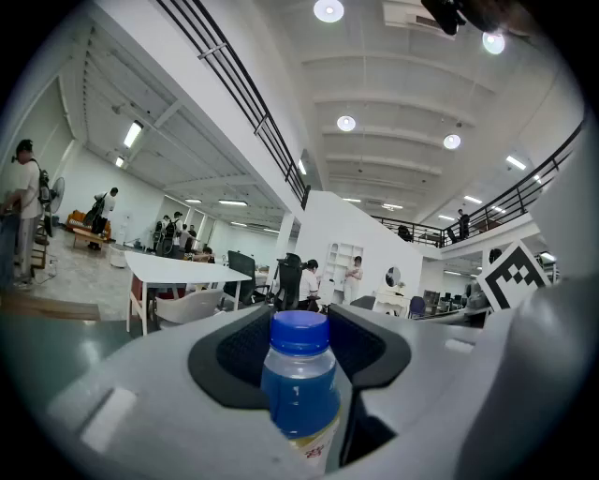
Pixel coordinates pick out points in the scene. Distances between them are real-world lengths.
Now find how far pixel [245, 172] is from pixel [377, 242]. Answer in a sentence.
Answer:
The Euclidean distance from pixel [377, 242] to pixel [245, 172] measures 13.2 feet.
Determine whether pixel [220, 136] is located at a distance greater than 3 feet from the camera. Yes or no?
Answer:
yes
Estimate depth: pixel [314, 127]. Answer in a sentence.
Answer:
The estimated depth of pixel [314, 127] from the camera is 14.3 feet.
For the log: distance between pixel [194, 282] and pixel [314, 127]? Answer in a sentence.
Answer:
Pixel [194, 282] and pixel [314, 127] are 18.8 feet apart.
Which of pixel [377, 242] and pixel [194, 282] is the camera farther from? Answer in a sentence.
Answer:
Of pixel [377, 242] and pixel [194, 282], the one farther from the camera is pixel [377, 242].
